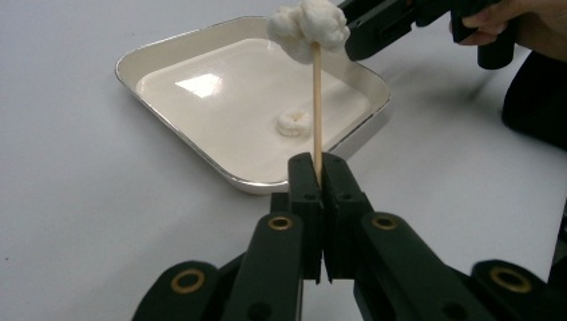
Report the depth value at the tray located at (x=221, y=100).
0.204 meters

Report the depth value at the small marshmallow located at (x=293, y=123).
0.183 meters

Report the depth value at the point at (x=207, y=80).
0.217 meters

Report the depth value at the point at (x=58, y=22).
0.244 meters

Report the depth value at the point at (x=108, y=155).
0.162 meters

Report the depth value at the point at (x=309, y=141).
0.189 meters

